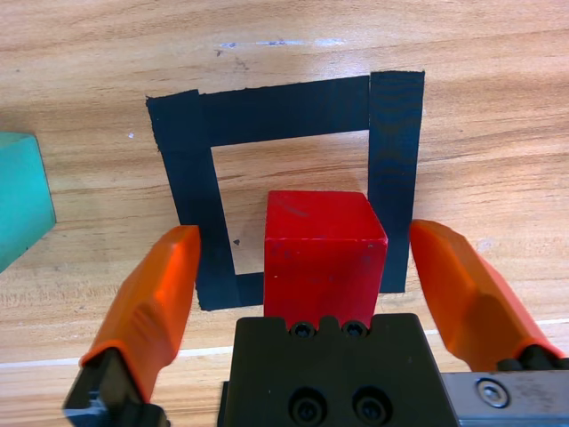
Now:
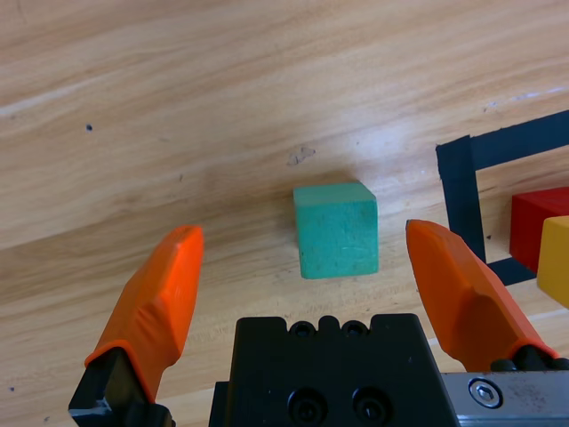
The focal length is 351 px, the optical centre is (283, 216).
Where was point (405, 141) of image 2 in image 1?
[97, 83]
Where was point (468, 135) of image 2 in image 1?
[195, 90]
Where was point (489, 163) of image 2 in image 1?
[231, 138]
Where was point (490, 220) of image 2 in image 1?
[236, 219]
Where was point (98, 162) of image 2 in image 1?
out of view
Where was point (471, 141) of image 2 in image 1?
[201, 101]
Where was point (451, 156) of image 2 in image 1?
[171, 117]
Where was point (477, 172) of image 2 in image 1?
[214, 149]
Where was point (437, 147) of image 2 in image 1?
[149, 100]
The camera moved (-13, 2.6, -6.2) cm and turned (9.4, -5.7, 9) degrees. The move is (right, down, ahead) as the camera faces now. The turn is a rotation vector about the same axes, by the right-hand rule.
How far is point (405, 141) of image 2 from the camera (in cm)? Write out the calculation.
Match in image 1: (97, 83)
Lens distortion: small
With the camera's turn undone = (97, 83) rotated by (-9.4, 5.7, -9) degrees = (133, 175)
Shift in x = 133 − 405 = -272 px
Pixels from centre = 133 − 283 = -150 px
Depth = (focal length × move right − pixels from centre × move ahead) / shift = (351 × (-13) − (-150) × (-6.2)) / (-272) = (-4563 − 930) / (-272) = -5493 / (-272) = 20.2 cm
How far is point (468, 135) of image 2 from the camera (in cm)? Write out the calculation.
Match in image 1: (195, 90)
Lens distortion: small
With the camera's turn undone = (195, 90) rotated by (-9.4, 5.7, -9) degrees = (221, 165)
Shift in x = 221 − 468 = -247 px
Pixels from centre = 221 − 283 = -62 px
Depth = (focal length × move right − pixels from centre × move ahead) / shift = (351 × (-13) − (-62) × (-6.2)) / (-247) = (-4563 − 384.4) / (-247) = -4947.4 / (-247) = 20.0 cm
